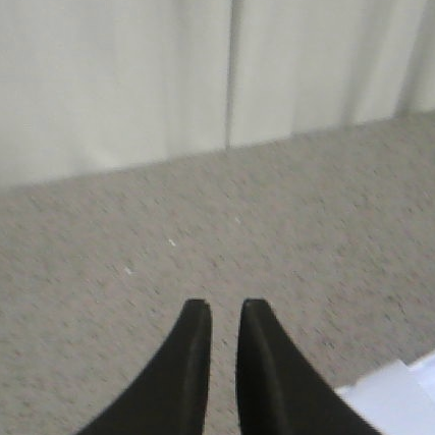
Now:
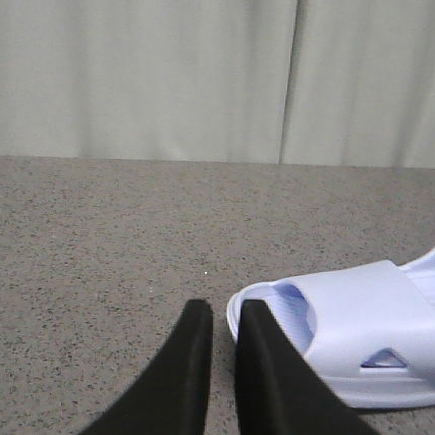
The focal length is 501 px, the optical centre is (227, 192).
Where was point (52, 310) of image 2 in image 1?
out of view
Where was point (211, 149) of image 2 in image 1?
[146, 148]
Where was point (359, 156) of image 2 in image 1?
[309, 120]
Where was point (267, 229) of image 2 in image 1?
[236, 273]
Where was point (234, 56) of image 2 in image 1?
[162, 40]
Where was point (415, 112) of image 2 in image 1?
[368, 66]
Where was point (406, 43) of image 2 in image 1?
out of view
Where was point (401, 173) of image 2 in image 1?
[355, 135]
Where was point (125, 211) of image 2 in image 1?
[66, 284]
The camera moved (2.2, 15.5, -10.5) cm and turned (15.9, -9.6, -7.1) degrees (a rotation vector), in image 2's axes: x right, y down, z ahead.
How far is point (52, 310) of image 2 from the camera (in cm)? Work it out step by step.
Same point in image 1: out of view, so can't triangulate
Depth ≈ 35.1 cm
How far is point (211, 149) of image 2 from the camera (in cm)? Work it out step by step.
Same point in image 1: (146, 148)
Lens distortion: small
Without the rotation = (146, 148) rotated by (-15.9, 9.6, 7.1) degrees = (228, 283)
Parallax in y = 283 - 149 = 134 px
Pixels from centre = 283 - 192 = 91 px
Depth = (focal length * move down - pixels from centre * move ahead) / parallax = (501 * 15.5 - 91 * (-10.5)) / 134 = (7765.5 - (-955.5)) / 134 = 8721 / 134 = 65.1 cm
